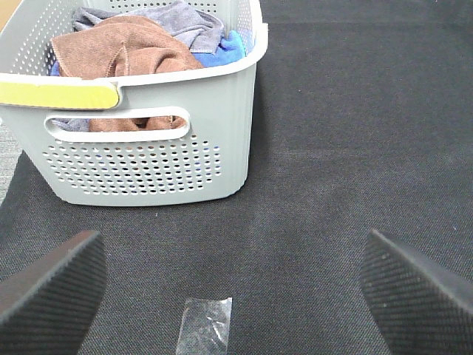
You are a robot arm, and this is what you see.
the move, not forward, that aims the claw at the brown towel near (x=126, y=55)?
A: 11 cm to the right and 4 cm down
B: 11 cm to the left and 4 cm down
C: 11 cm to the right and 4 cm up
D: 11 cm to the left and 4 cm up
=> D: 11 cm to the left and 4 cm up
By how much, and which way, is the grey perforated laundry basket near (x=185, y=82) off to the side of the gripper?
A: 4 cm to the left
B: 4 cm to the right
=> A: 4 cm to the left
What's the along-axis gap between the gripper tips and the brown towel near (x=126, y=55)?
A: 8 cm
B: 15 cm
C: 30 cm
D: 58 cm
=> C: 30 cm
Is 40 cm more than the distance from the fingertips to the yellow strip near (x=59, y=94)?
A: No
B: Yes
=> B: Yes
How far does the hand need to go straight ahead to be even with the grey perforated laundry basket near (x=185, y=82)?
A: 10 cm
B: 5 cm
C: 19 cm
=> C: 19 cm
